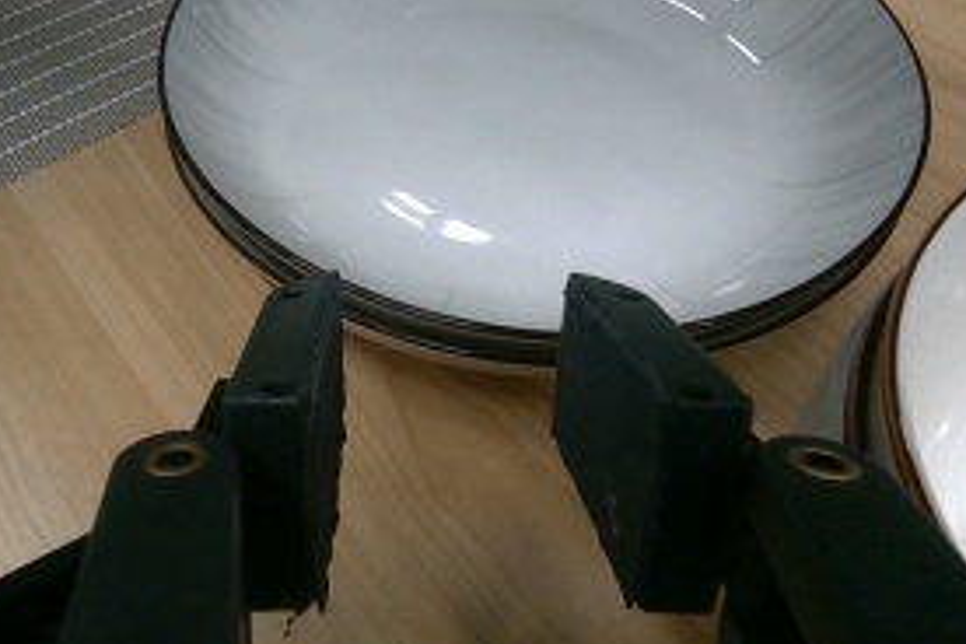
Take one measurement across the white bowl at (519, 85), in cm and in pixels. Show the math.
Actual size ≈ 16.3 cm
Edge pixels: (169, 124), (925, 124)
Size in pixels = 925 - 169 = 756 px
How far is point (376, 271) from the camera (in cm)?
17.0
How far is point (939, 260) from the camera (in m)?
0.096
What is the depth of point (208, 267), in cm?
19.4
